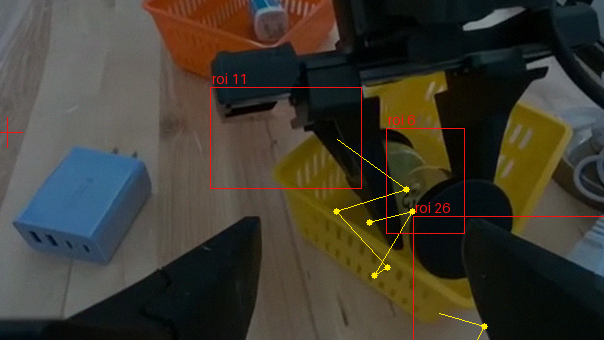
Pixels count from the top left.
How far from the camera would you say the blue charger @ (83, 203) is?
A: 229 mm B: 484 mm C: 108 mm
A: 229 mm
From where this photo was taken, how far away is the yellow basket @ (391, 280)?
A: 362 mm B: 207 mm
B: 207 mm
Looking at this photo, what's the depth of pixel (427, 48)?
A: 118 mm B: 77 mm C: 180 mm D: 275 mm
C: 180 mm
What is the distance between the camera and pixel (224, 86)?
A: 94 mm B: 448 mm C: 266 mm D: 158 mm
D: 158 mm
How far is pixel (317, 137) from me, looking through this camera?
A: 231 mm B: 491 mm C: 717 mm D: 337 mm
A: 231 mm
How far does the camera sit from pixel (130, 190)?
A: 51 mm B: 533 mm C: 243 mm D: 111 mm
C: 243 mm
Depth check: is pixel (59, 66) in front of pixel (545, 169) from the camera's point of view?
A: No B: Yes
A: No
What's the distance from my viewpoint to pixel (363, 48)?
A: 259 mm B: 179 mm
B: 179 mm
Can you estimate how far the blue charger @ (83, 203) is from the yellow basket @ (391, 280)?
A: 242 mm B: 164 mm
B: 164 mm
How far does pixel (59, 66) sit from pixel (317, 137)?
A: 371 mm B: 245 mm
B: 245 mm
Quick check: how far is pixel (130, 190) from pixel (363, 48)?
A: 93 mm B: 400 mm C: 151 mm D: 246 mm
C: 151 mm
